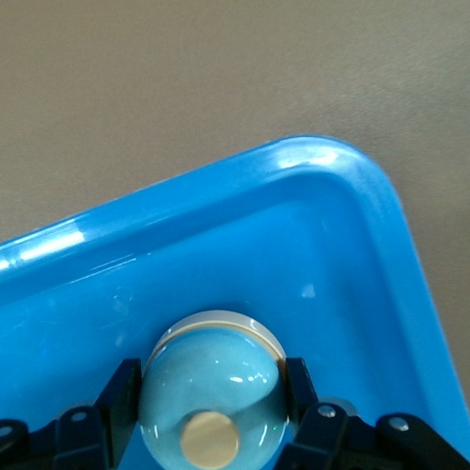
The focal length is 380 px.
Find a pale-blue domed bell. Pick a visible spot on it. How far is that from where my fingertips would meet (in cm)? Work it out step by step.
Where the fingertips would meet: at (212, 374), depth: about 16.4 cm
Pale-blue domed bell: at (213, 393), depth: about 12.9 cm
Ahead = object depth - fingertip depth = 12.9 - 16.4 = -3.5 cm
Right of the fingertips: about 0.3 cm
Down from the fingertips: about -0.6 cm
Total distance = sqrt(ahead^2 + right^2 + down^2) = sqrt((-3.5)^2 + 0.3^2 + (-0.6)^2) = 3.6 cm
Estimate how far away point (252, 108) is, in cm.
17.0
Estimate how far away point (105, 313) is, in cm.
17.5
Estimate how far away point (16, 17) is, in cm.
16.8
